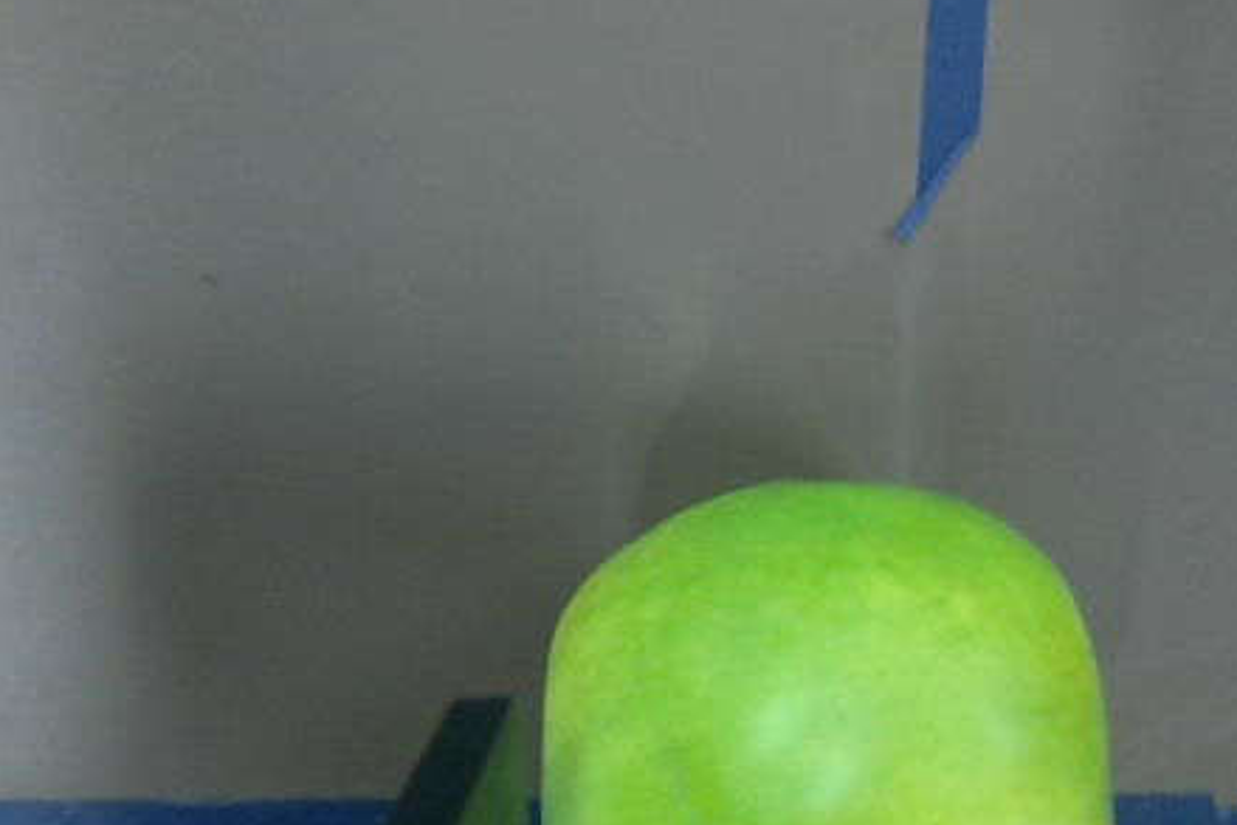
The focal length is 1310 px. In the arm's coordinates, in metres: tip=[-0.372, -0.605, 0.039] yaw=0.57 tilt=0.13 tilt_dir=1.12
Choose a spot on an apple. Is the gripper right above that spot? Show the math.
Apple: at (832, 699)
Where the gripper would land: (912, 721)
Gap right in the picture ≈ -0.010 m
Gap up in the picture ≈ 0.005 m
Picture right, in the arm's axes = (cos(yaw), sin(yaw)) = (cos(0.57), sin(0.57)) = (0.842, 0.540)
Picture up, in the arm's axes = (-sin(yaw), cos(yaw)) = (-0.540, 0.842)
Move = gap right × picture right + gap up × picture up = -0.010 × (0.842, 0.540) + 0.005 × (-0.540, 0.842) = (-0.011, -0.001) m
New position = tip + move = (-0.372, -0.605) + (-0.011, -0.001) = (-0.383, -0.606) m
Length of the move = √((-0.011)² + (-0.001)²) = 0.011 m
Lined up (within 0.02 m)? 0.011 < 0.02, so yes
